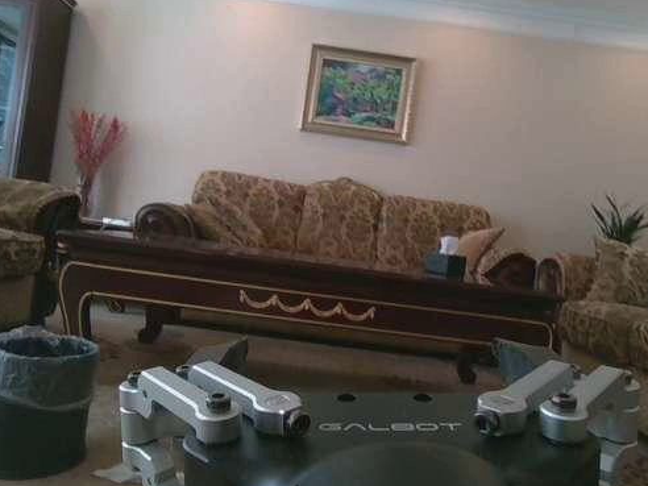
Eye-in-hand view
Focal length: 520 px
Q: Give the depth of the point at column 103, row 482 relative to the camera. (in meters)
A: Approximately 1.2 meters.
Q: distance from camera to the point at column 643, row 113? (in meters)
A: Approximately 3.8 meters.
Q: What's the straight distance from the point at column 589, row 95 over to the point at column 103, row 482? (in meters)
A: Approximately 4.0 meters.
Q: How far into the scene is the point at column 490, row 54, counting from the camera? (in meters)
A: Approximately 3.8 meters.
